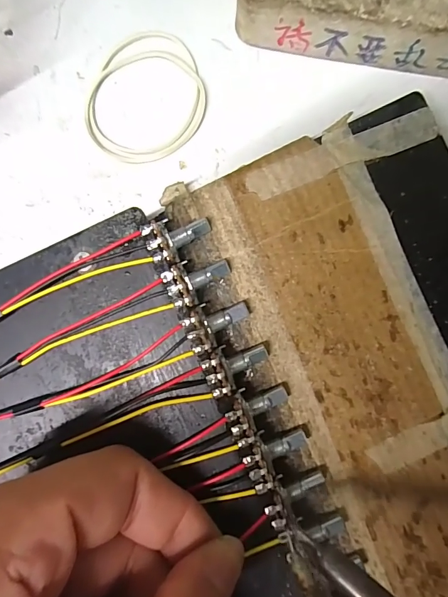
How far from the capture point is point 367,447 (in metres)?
0.135

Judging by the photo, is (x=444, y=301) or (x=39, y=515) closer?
(x=39, y=515)

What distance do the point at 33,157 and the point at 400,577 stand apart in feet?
0.708

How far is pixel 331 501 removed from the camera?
135 mm

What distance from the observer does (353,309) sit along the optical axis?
0.443ft

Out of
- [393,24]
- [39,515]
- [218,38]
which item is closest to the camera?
[39,515]

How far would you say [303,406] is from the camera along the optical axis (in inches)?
5.36

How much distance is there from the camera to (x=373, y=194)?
0.135 metres

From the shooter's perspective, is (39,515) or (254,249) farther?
(254,249)

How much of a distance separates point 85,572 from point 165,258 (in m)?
0.091

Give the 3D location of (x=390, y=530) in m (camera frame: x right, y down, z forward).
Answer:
(0.061, 0.085, 0.134)

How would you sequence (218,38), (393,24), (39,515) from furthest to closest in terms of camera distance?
(218,38), (393,24), (39,515)

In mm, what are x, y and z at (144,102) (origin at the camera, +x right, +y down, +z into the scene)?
(-32, -80, 149)

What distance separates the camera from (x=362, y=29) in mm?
128

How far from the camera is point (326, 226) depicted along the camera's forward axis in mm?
135

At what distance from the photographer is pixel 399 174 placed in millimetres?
135

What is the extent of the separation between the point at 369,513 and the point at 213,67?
18.2 cm

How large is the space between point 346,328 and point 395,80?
0.101m

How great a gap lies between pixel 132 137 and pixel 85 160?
0.070ft

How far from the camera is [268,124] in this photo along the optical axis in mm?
147

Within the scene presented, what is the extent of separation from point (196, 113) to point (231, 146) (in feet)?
0.063

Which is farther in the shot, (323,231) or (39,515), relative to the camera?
(323,231)

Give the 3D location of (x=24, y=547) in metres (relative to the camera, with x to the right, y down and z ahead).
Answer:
(-0.042, 0.052, 0.077)
